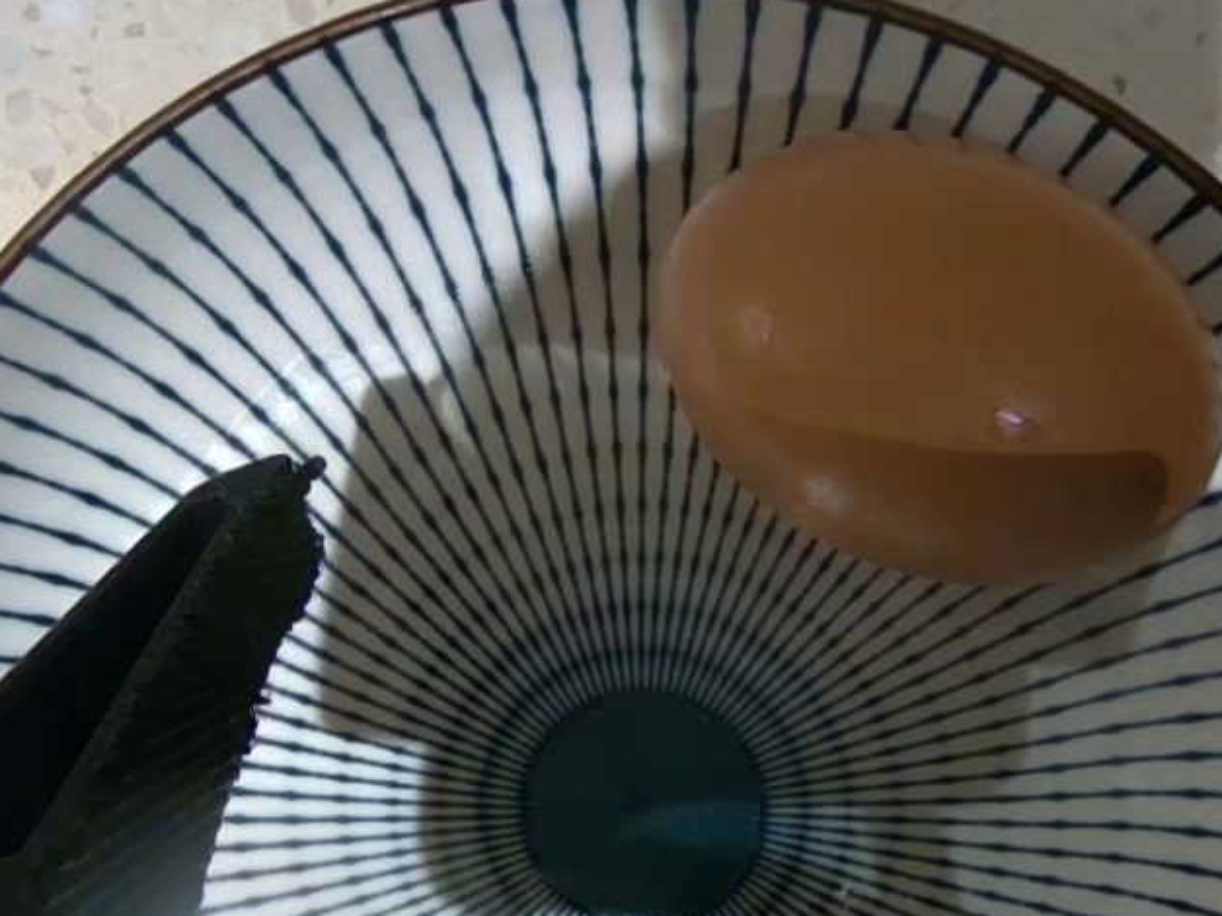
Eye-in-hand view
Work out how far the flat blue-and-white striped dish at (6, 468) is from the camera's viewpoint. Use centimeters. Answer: Approx. 14 centimeters
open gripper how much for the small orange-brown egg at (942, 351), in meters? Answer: Approx. 0.06 meters
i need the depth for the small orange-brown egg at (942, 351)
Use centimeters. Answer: Approx. 12 centimeters
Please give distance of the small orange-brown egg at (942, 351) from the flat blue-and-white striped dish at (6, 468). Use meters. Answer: Approx. 0.10 meters
